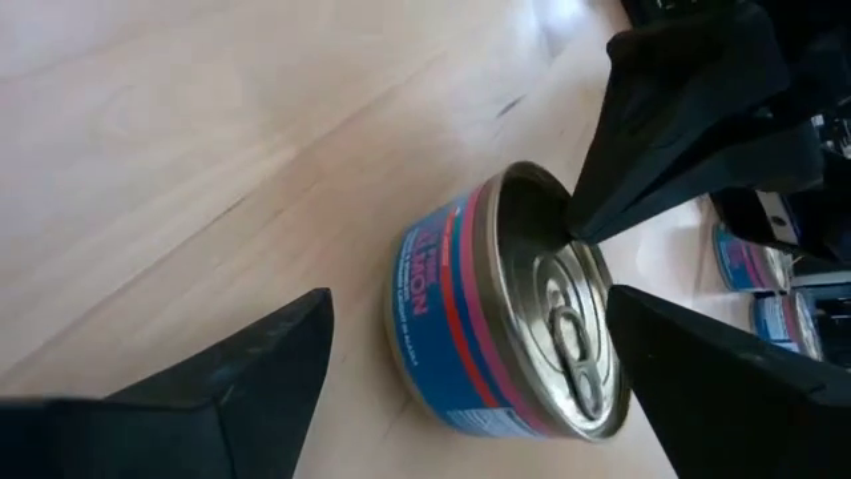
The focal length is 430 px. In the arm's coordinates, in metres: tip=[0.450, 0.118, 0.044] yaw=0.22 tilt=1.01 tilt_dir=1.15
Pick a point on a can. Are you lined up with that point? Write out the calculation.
Can: at (500, 341)
Spot straight below the gripper: (362, 334)
Gap right in the picture ≈ 0.012 m
Gap up in the picture ≈ -0.006 m
Picture right, in the arm's axes = (cos(yaw), sin(yaw)) = (cos(0.22), sin(0.22)) = (0.976, 0.218)
Picture up, in the arm's axes = (-sin(yaw), cos(yaw)) = (-0.218, 0.976)
Move = gap right * picture right + gap up * picture up = 0.012 * (0.976, 0.218) + (-0.006) * (-0.218, 0.976) = (0.013, -0.003) m
Target = tip + move = (0.450, 0.118) + (0.013, -0.003) = (0.463, 0.115) m
Length of the move = sqrt(0.013^2 + (-0.003)^2) = 0.013 m
Lined up (within 0.02 m)? 0.013 < 0.02, so yes
